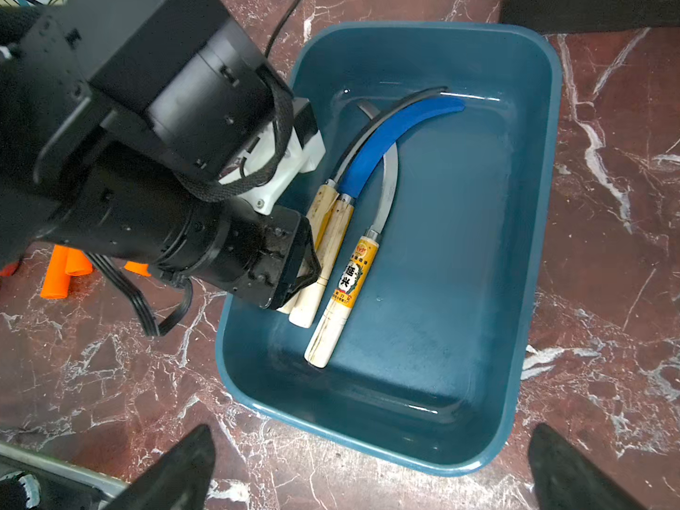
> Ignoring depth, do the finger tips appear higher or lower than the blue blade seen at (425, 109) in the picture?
Lower.
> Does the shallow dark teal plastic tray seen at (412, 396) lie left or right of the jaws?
Right.
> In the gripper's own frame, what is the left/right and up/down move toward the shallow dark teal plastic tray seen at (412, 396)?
Right: 4.0 cm, down: 15.5 cm.
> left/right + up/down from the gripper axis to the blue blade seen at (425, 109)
Right: 6.0 cm, up: 7.1 cm.
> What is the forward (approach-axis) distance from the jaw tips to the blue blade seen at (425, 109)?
32.1 cm.
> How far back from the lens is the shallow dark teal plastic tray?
30.2 cm.
